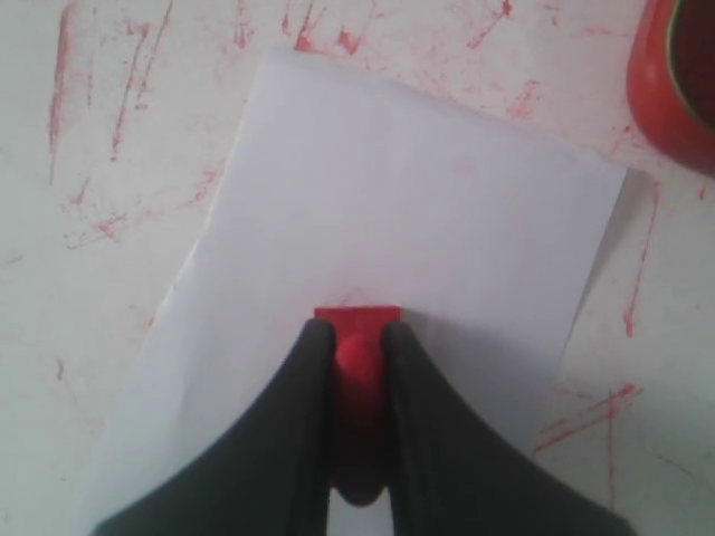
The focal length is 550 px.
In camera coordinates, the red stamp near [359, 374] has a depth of 10 cm.
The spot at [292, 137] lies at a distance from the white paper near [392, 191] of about 3 cm.
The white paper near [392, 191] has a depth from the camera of 14 cm.
